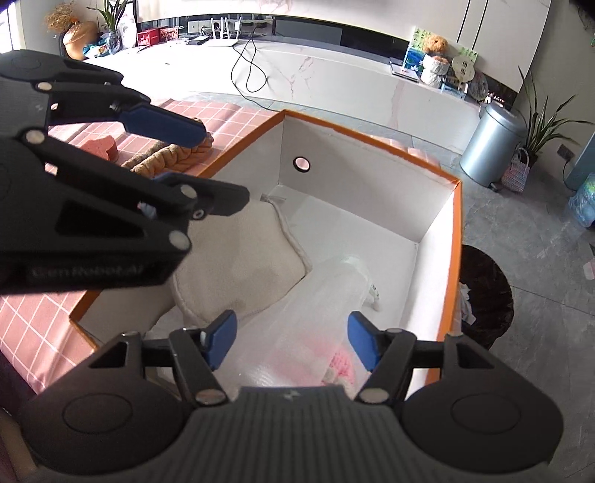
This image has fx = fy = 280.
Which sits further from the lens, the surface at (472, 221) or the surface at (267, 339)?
the surface at (472, 221)
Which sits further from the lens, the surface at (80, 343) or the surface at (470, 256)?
the surface at (470, 256)
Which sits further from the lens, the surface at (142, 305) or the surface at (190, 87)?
the surface at (190, 87)
